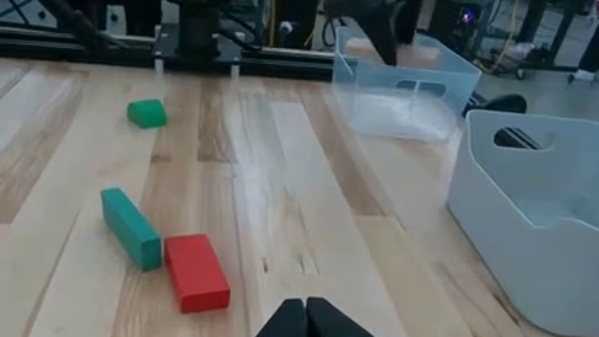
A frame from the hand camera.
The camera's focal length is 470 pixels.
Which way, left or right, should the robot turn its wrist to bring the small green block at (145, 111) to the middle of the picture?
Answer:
left
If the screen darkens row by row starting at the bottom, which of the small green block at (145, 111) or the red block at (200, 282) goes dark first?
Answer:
the red block
